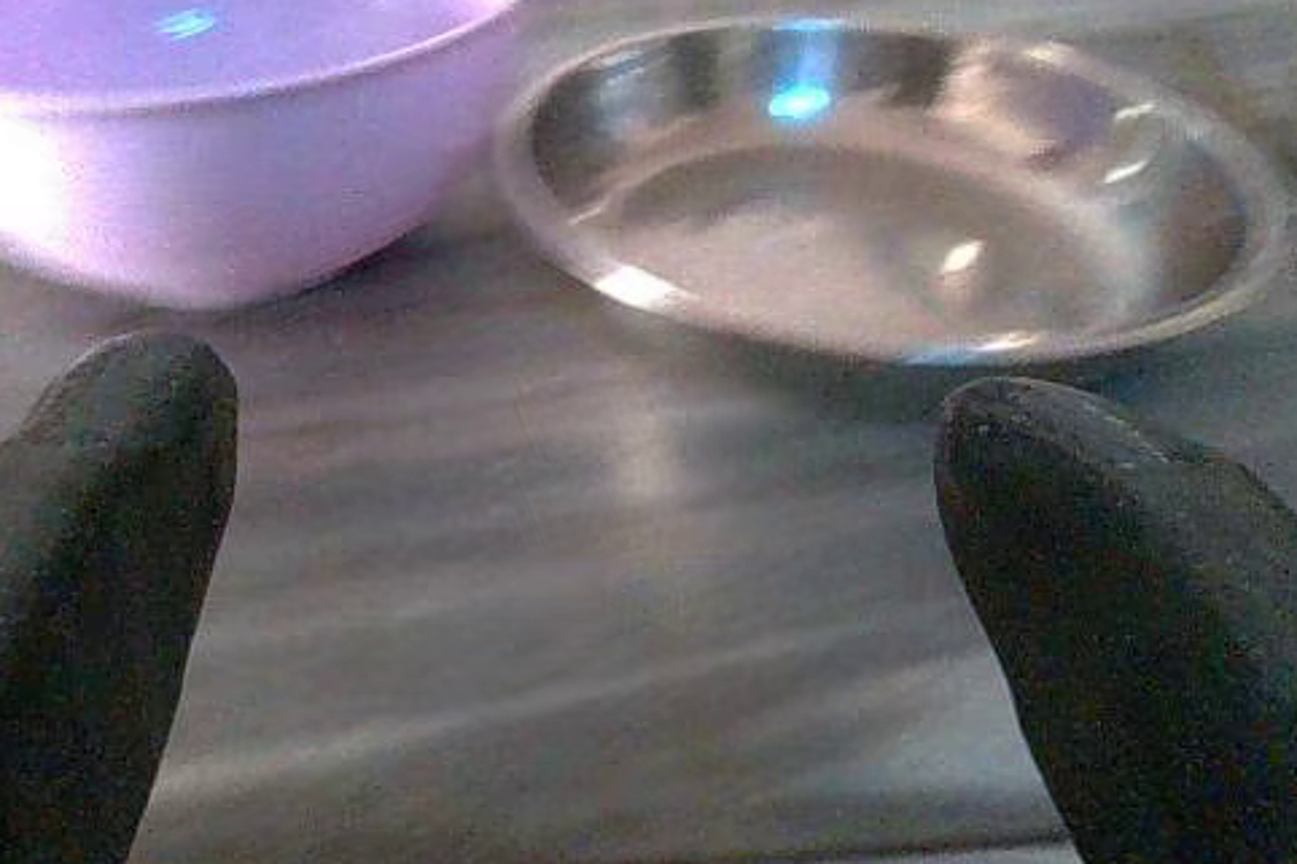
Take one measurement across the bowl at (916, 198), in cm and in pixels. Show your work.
Physical size ~ 16.1 cm
Edges: (495, 157), (1291, 236)
Size in pixels = sqrt((1291 - 495)**2 + (236 - 157)**2) = 800 px
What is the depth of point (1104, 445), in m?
0.082
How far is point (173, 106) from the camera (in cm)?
17.8
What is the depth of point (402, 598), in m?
0.164
